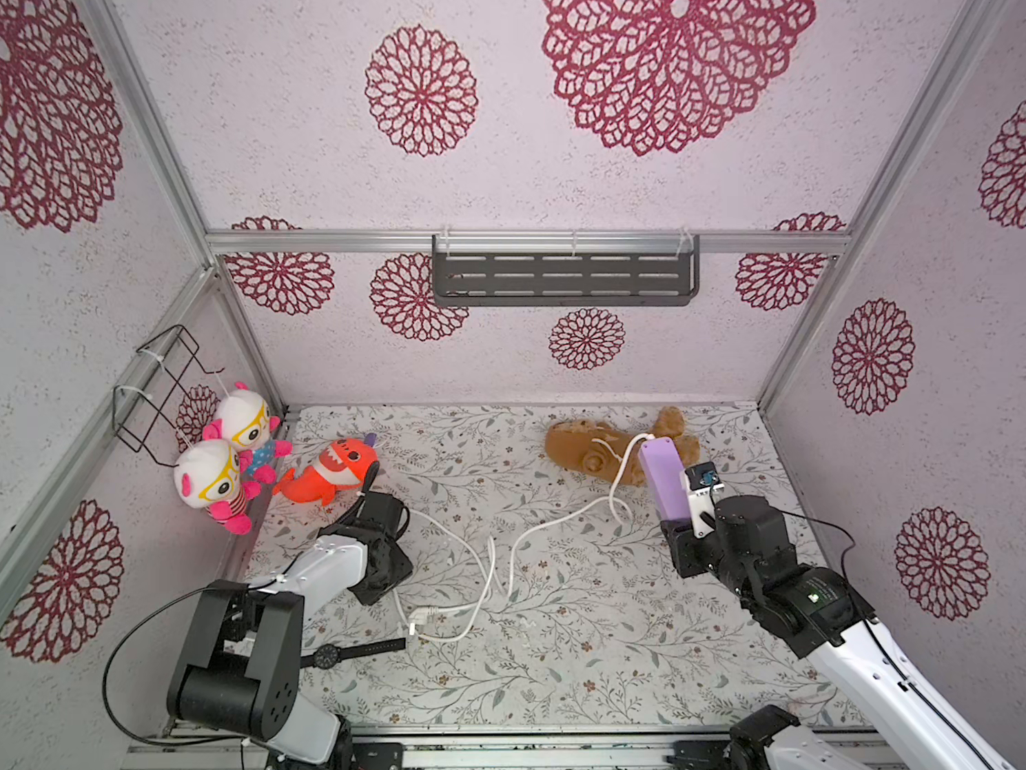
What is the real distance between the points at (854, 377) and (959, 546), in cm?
35.9
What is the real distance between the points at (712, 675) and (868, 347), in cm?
66.0
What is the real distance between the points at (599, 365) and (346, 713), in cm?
87.7
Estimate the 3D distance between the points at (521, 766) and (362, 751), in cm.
23.9
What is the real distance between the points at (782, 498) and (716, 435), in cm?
19.6
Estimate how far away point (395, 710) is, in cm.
81.4
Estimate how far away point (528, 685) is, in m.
0.837
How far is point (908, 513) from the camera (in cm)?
85.4
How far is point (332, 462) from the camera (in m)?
1.022
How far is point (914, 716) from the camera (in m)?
0.436
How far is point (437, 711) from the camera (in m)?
0.815
